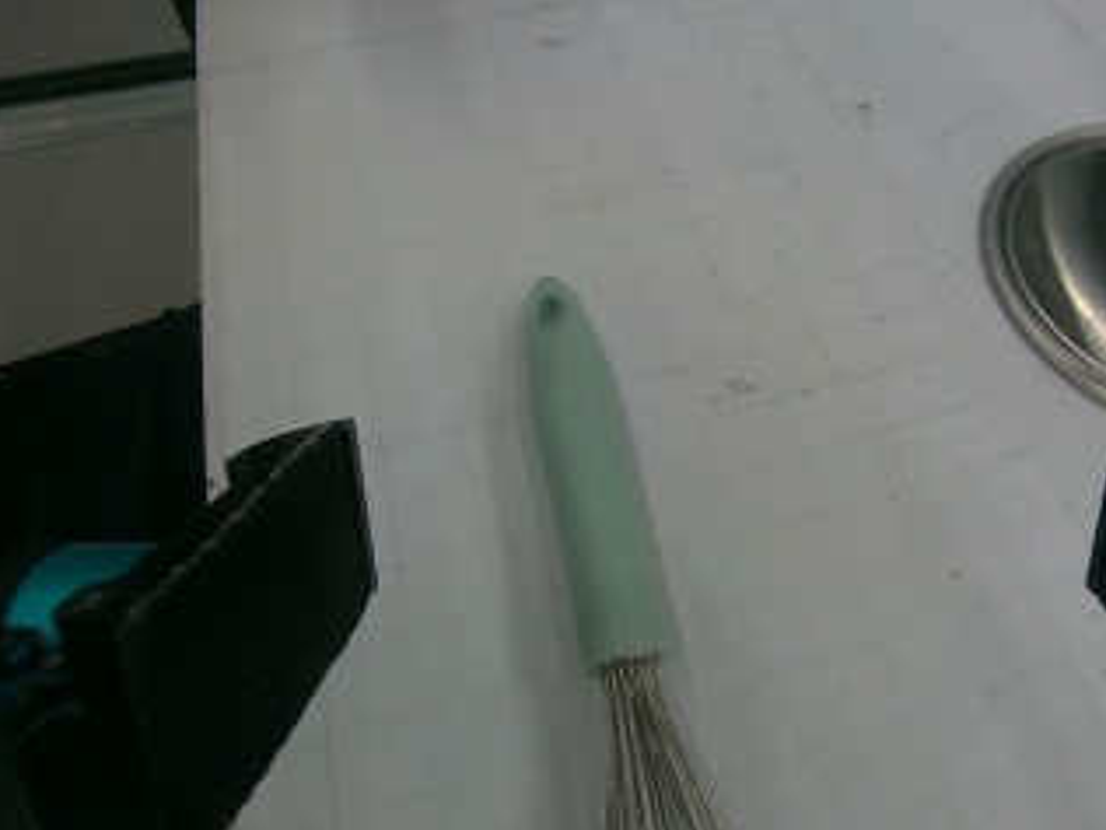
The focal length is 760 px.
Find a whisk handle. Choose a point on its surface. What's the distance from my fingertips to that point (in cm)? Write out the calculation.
Where the fingertips would meet: at (706, 460), depth ≈ 11.2 cm
Whisk handle: at (582, 432), depth ≈ 20.8 cm
Ahead = object depth − fingertip depth = 20.8 − 11.2 = 9.6 cm
Right of the fingertips ≈ -2.6 cm
Down from the fingertips ≈ -0.2 cm
Distance = √(ahead² + right² + down²) = √(9.6² + (-2.6)² + (-0.2)²) = 9.9 cm
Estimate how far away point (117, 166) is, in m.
1.15
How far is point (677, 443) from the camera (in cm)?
23.2
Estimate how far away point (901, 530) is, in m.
0.22
